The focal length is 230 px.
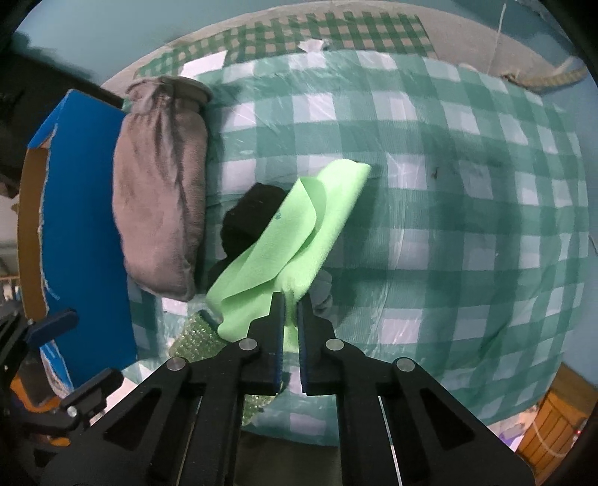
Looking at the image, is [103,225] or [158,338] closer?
[103,225]

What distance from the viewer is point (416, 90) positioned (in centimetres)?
14.6

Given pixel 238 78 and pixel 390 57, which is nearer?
pixel 390 57

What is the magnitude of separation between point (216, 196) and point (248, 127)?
6.7cm

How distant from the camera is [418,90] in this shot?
5.74 inches

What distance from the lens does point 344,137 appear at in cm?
16.4

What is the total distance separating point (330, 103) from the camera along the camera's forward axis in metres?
0.165

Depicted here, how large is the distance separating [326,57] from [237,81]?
89 mm

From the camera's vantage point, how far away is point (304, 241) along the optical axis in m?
0.128

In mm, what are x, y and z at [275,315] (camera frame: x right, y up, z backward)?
(-6, -33, -99)

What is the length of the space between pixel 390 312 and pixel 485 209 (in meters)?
0.118

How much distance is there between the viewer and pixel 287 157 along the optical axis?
6.88 inches

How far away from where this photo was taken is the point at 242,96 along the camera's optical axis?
0.182 metres

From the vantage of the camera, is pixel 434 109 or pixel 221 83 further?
pixel 221 83

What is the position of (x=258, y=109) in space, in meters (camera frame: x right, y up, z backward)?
(-0.027, 0.117, -0.179)

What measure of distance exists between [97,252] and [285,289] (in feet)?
0.673

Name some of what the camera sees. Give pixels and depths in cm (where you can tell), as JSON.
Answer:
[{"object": "grey plush mitt", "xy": [161, 187], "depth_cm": 16.4}, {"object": "light green cloth", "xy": [299, 239], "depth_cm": 12.9}, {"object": "green-and-white checked tablecloth", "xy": [449, 187], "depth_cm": 14.6}, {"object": "glittery green scrubber", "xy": [194, 337], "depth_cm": 19.1}, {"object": "blue-sided cardboard box", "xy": [86, 232]}]

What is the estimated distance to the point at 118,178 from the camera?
0.525ft
